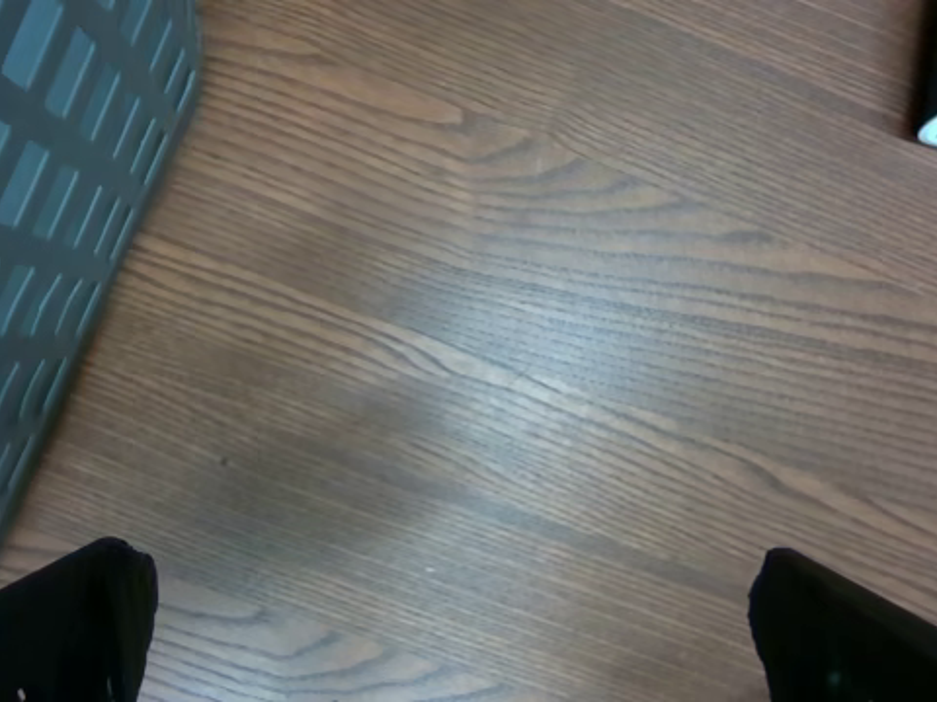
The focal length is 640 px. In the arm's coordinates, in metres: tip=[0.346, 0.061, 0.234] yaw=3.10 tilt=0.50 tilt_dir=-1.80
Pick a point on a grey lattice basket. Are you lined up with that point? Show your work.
Grey lattice basket: at (8, 104)
Where the gripper would land: (398, 432)
Offset right in the image ≈ -0.110 m
Offset up in the image ≈ 0.102 m
Image right, in the arm's axes = (cos(yaw), sin(yaw)) = (cos(3.10), sin(3.10)) = (-0.999, 0.042)
Image up, in the arm's axes = (-sin(yaw), cos(yaw)) = (-0.042, -0.999)
Move = offset right × image right + offset up × image up = -0.110 × (-0.999, 0.042) + 0.102 × (-0.042, -0.999) = (0.106, -0.107) m
Target = tip + move = (0.346, 0.061) + (0.106, -0.107) = (0.452, -0.046) m
Length of the move = √(0.106² + (-0.107)²) = 0.151 m
Lined up (within 0.02 m)? 0.151 ≥ 0.02, so no
